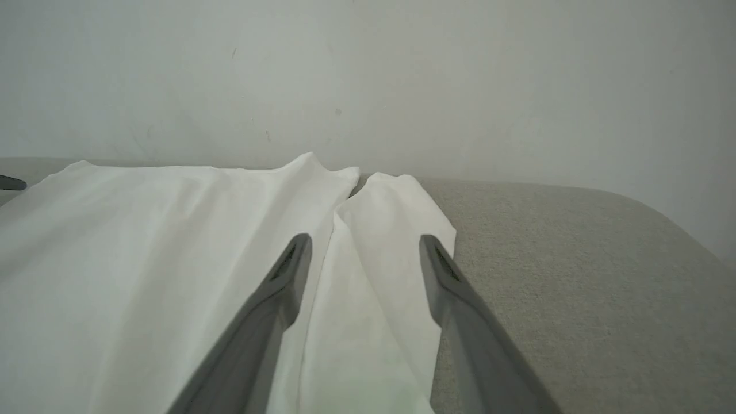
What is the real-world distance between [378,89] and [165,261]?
34.7 cm

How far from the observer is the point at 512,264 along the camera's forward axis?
0.735 feet

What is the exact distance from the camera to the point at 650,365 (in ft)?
0.521

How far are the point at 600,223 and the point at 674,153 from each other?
0.991 ft

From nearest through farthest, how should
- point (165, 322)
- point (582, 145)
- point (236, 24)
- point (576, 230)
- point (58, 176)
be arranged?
1. point (165, 322)
2. point (576, 230)
3. point (58, 176)
4. point (236, 24)
5. point (582, 145)

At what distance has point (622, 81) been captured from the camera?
37.9 centimetres

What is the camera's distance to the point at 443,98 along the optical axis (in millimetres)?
422

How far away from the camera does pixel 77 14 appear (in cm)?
40.0

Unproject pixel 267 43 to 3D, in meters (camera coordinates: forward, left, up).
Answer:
(0.403, 0.140, 0.229)

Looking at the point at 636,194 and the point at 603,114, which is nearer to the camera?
the point at 603,114

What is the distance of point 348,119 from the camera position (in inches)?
17.93

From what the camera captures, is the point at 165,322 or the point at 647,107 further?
the point at 647,107

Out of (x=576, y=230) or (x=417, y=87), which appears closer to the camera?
(x=576, y=230)

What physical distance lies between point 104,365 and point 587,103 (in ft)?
1.905

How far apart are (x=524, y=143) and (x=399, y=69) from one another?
0.231 metres

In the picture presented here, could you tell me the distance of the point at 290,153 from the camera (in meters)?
0.502

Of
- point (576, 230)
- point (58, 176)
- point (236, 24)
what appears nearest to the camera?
point (576, 230)

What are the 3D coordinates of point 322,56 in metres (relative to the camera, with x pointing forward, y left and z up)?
(0.404, 0.061, 0.212)

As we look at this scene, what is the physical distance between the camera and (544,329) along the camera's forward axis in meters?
0.177

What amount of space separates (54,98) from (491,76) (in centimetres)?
75.1

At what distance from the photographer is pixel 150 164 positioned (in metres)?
0.549

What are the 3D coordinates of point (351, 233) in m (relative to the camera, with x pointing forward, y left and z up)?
(0.222, 0.011, -0.023)

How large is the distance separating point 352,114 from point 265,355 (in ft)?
1.388
